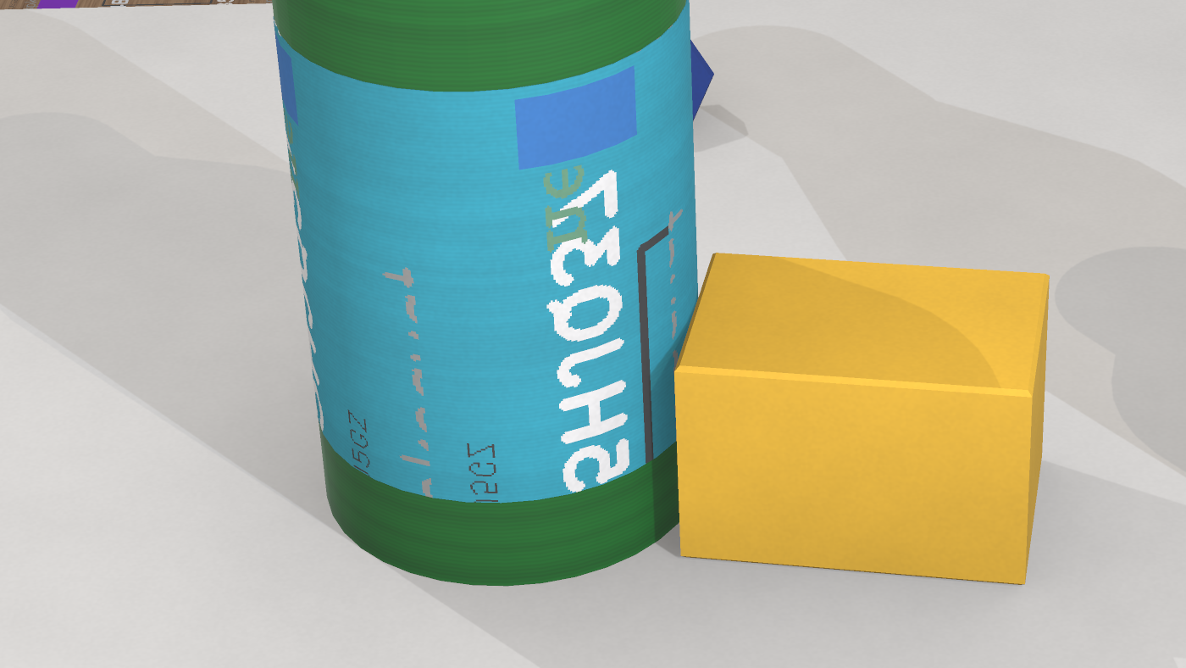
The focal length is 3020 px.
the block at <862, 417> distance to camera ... 0.43 meters
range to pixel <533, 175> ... 0.41 meters
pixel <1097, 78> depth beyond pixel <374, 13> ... 0.17 meters
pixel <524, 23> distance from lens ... 0.40 meters
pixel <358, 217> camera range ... 0.42 meters
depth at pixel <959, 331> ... 0.44 meters
